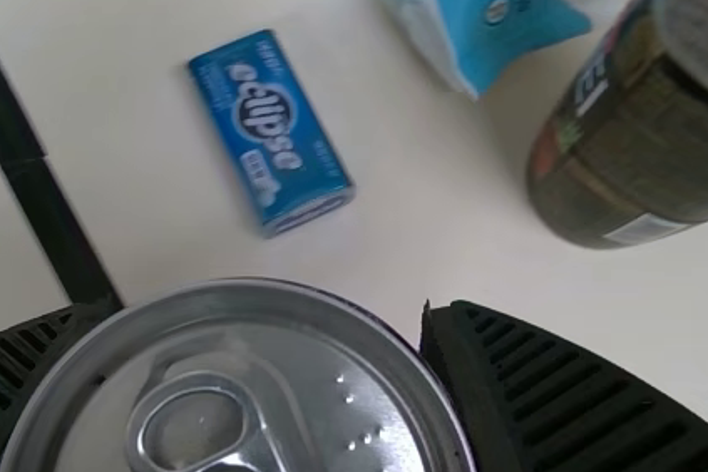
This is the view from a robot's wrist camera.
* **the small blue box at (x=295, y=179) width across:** 3.7 cm
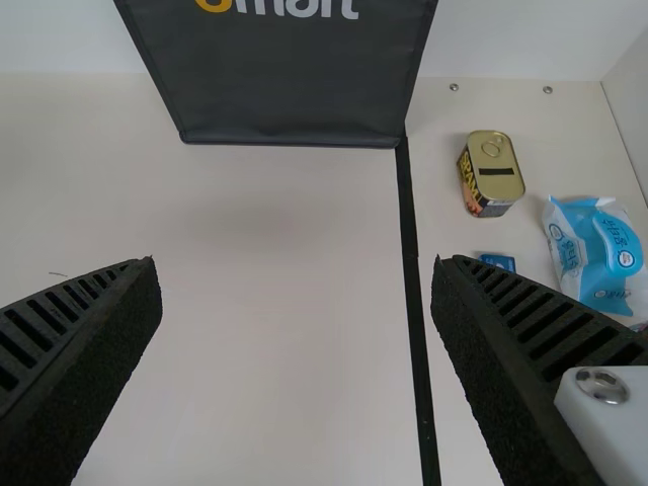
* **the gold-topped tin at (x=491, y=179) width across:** 6.8 cm
